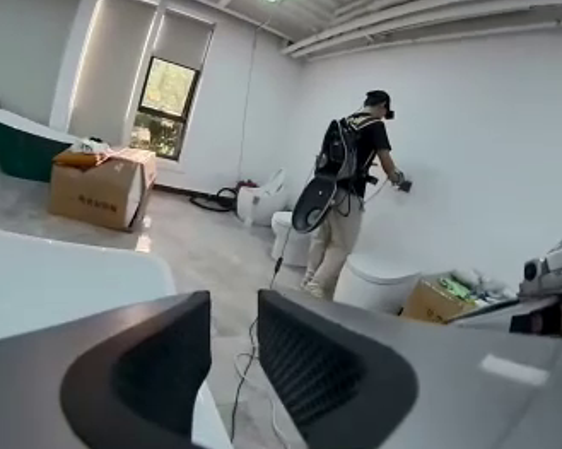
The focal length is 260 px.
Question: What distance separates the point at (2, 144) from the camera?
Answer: Seen from the camera, the point at (2, 144) lies at a depth of 167 centimeters.

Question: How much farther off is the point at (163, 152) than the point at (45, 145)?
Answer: Seen from the camera, the point at (163, 152) lies further off than the point at (45, 145) by about 151 centimeters.

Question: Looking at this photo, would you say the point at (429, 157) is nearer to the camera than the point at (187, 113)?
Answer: Yes

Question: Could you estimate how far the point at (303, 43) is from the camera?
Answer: The z-distance from the camera to the point at (303, 43) is 300 centimeters.

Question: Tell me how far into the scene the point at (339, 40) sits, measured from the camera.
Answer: The point at (339, 40) lies at roughly 263 centimeters from the camera.

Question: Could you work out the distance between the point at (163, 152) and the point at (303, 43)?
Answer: In the real scene, the point at (163, 152) and the point at (303, 43) are separated by 260 centimeters, point to point.

